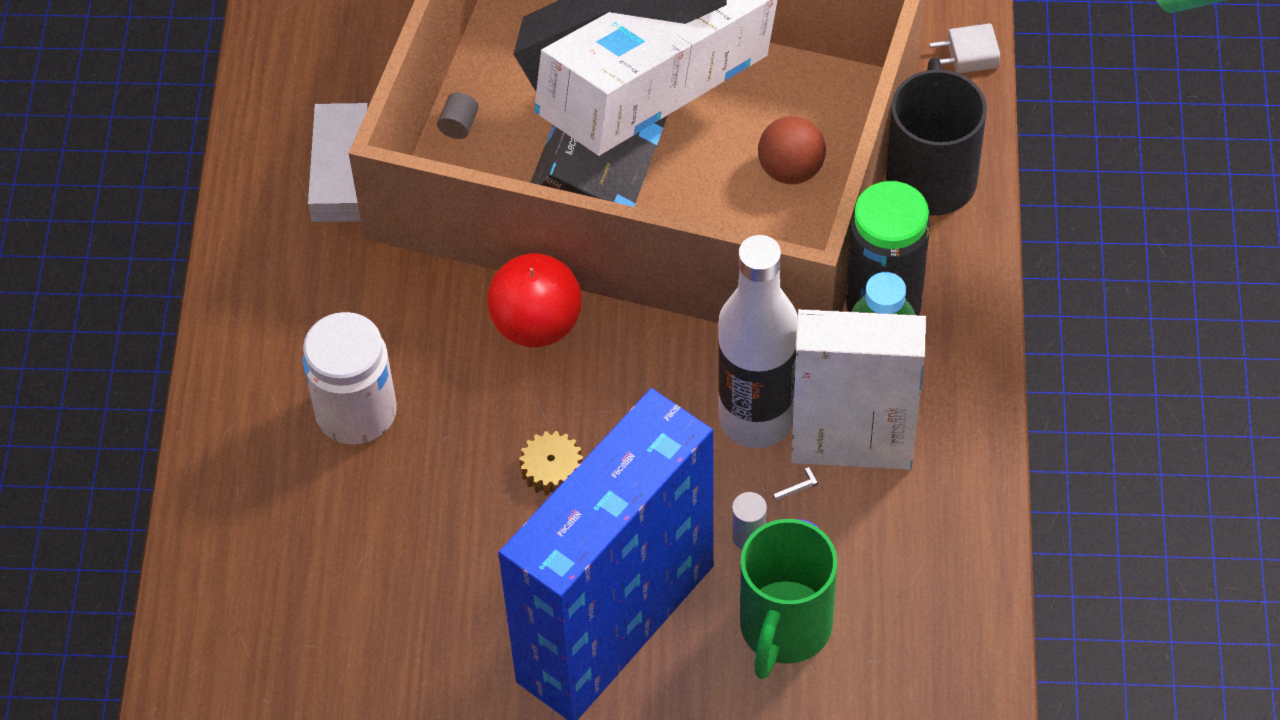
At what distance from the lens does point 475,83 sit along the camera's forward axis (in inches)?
96.93

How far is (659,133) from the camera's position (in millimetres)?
2345

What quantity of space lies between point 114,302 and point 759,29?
1.161 meters

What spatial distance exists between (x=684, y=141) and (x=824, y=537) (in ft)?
1.495

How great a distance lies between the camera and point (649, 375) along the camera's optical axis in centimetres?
230.4

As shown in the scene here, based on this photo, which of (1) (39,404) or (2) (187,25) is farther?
(2) (187,25)

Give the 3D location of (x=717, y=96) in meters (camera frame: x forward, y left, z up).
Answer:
(2.449, -0.066, 0.225)

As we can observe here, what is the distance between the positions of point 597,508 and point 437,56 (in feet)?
1.885

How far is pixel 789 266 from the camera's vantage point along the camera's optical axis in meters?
2.230

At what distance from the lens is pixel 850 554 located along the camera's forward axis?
2.213 meters

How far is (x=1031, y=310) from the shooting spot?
10.594 feet

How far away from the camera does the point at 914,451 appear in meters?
2.261

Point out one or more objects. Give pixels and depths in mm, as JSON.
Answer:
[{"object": "gear", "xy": [549, 461], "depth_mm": 2244}]

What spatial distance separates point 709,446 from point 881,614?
9.18 inches

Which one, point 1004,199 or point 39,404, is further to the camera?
point 39,404

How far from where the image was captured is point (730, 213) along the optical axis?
7.819 feet

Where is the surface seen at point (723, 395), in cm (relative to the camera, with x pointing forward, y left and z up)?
(222.8, -6.5, -2.8)
